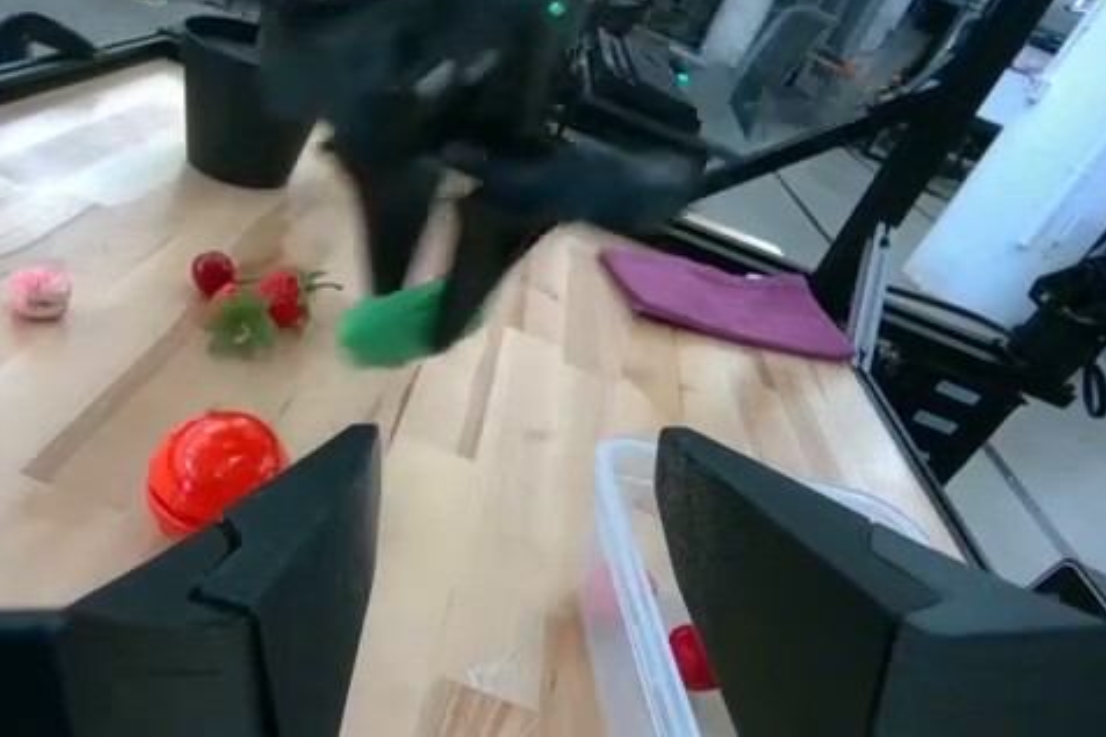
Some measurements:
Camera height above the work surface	9.7 in
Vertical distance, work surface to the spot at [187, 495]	1.2 in
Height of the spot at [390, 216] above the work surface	4.6 in
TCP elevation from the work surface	7.1 in
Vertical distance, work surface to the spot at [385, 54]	7.7 in
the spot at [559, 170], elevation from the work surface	7.0 in
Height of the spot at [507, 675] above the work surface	0.0 in
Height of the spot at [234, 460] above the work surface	1.5 in
